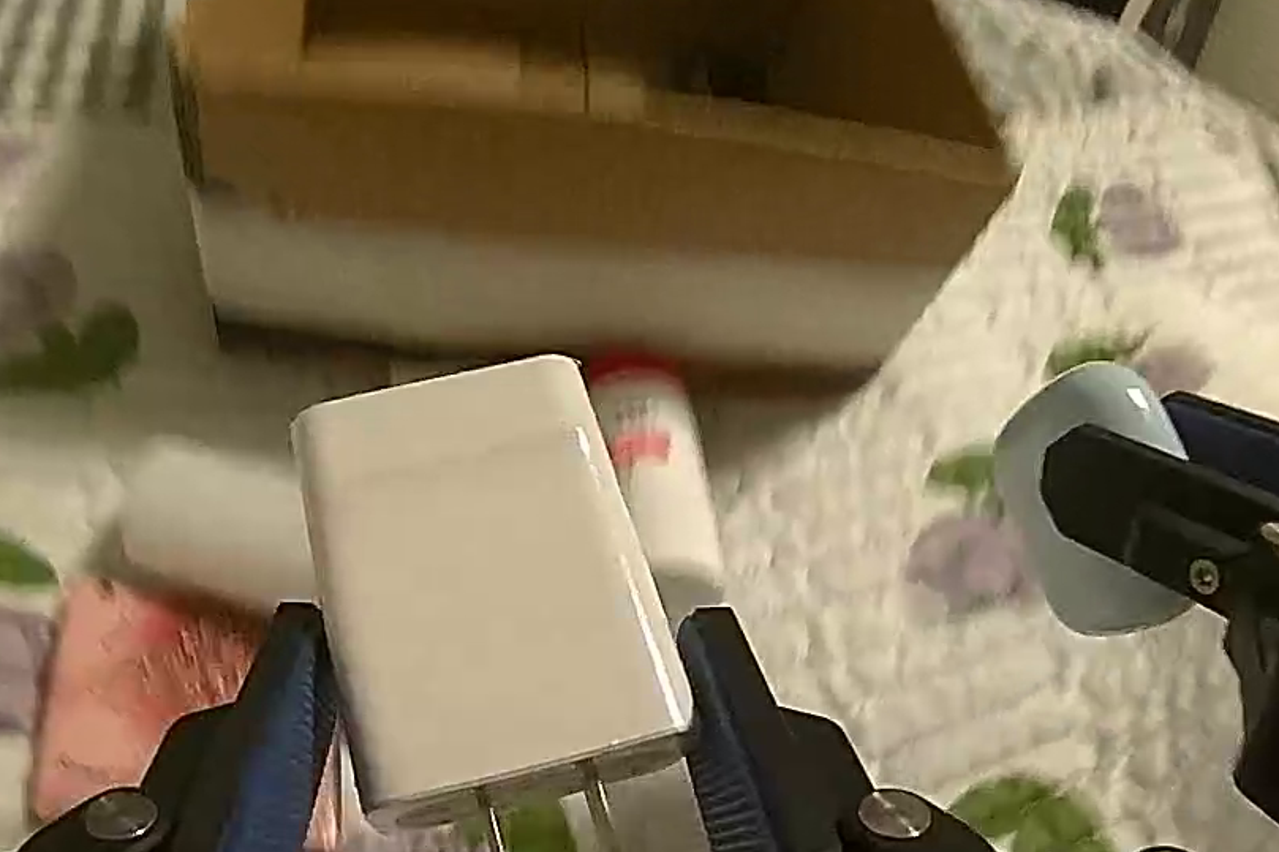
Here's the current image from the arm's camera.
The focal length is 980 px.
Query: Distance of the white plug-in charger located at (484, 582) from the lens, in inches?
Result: 4.3 in.
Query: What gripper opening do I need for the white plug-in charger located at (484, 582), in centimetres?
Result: Around 3.7 cm, I'd say.
